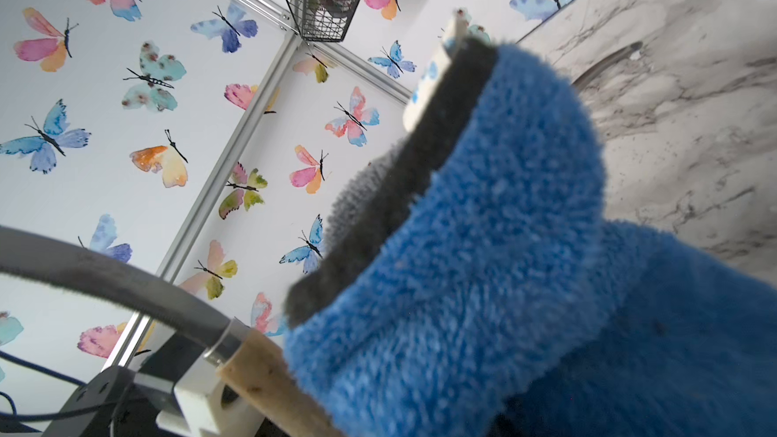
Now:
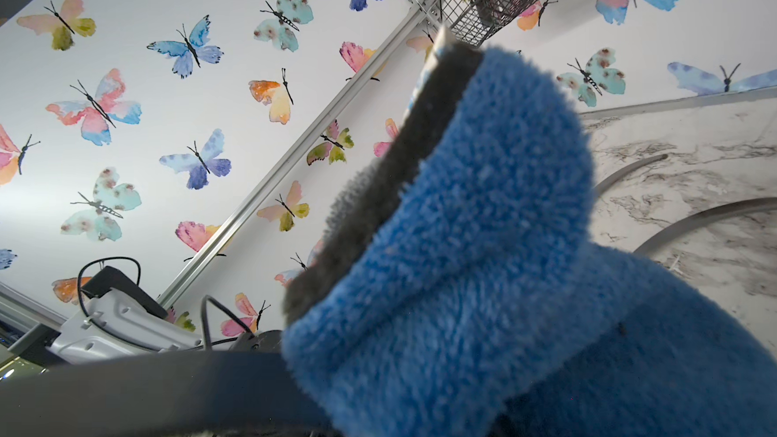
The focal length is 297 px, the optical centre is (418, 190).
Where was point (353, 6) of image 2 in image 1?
[226, 49]
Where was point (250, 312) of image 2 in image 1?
hidden
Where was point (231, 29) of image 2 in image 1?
[94, 107]
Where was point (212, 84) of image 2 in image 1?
[83, 169]
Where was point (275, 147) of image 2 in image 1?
[179, 212]
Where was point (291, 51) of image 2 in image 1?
[171, 110]
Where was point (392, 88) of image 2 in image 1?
[292, 116]
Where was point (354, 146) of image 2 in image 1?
[268, 184]
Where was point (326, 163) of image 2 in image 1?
[243, 211]
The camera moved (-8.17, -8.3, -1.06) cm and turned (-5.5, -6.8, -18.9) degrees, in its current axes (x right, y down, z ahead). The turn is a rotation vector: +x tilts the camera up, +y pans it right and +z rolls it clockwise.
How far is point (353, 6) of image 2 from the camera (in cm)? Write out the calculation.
In image 1: (226, 49)
Lens distortion: small, but non-square pixels can throw off triangulation
Estimated depth ≈ 72.5 cm
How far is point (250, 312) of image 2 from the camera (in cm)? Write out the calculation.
In image 1: hidden, so can't triangulate
Estimated depth ≈ 74.3 cm
